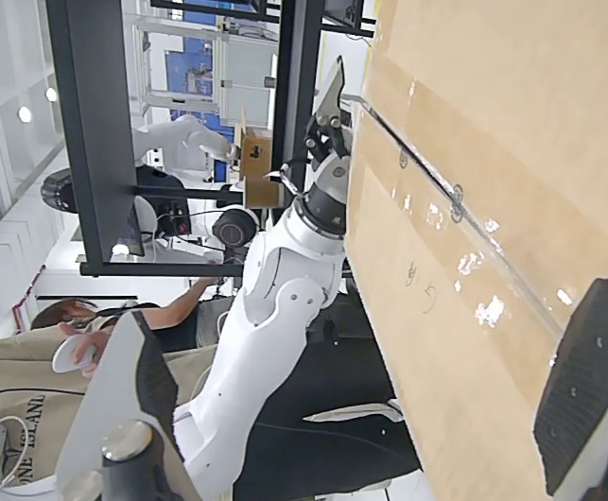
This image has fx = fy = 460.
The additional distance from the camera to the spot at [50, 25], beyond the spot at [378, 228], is 36.9cm.
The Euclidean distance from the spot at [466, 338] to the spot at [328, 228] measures 31.8cm.
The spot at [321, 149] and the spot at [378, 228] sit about 17.1cm from each other.
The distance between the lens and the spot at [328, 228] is 47.6cm.
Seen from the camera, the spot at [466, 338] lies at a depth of 16.4cm.
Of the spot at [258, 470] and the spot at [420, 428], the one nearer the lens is the spot at [420, 428].
